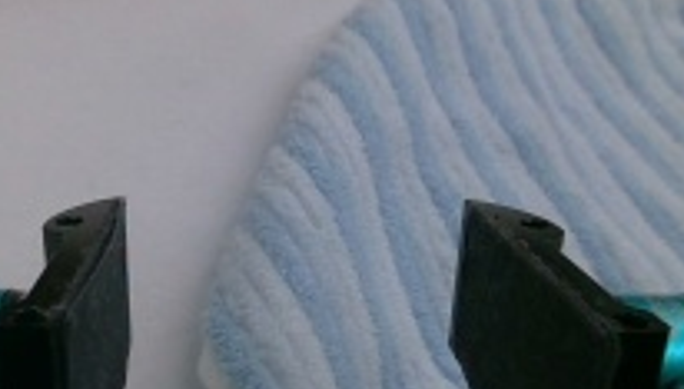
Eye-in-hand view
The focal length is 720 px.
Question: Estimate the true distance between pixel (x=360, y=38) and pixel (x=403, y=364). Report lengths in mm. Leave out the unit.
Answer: 116

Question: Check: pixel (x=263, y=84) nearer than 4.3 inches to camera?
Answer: no

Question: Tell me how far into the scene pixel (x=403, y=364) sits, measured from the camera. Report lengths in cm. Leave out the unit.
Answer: 17.1

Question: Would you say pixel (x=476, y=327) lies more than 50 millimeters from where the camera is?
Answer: yes

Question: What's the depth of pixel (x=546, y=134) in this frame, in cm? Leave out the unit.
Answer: 24.2

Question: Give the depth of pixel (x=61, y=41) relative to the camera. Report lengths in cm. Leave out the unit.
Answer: 20.0

